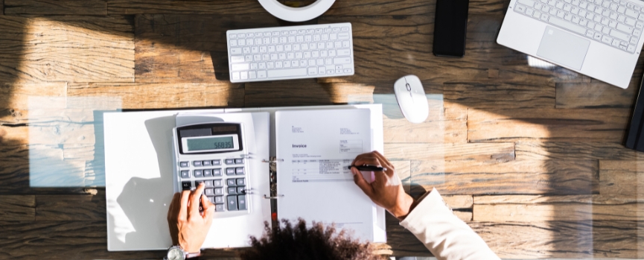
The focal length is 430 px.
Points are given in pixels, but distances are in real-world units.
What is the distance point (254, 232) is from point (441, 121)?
567mm

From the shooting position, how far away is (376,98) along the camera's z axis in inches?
44.5

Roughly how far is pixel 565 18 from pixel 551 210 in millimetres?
497

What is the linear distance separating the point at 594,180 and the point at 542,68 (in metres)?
0.32

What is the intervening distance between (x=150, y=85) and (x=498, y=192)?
96 cm

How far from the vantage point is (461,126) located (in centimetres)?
114

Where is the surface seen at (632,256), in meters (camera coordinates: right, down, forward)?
(0.80, 0.33, 1.14)

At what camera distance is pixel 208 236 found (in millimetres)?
1087

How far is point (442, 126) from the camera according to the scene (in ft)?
3.73

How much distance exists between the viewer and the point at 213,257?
1107mm

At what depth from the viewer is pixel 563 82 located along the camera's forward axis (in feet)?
3.79

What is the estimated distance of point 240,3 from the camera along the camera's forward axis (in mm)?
1125

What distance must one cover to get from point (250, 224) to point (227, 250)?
99 millimetres

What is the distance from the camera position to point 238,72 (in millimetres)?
1096

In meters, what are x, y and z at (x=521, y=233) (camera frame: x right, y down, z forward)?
(0.52, 0.27, 1.14)

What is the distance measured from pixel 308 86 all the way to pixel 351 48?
0.48 feet

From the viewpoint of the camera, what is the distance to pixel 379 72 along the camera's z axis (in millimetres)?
1132

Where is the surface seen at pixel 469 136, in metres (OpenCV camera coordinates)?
(0.38, 0.02, 1.14)
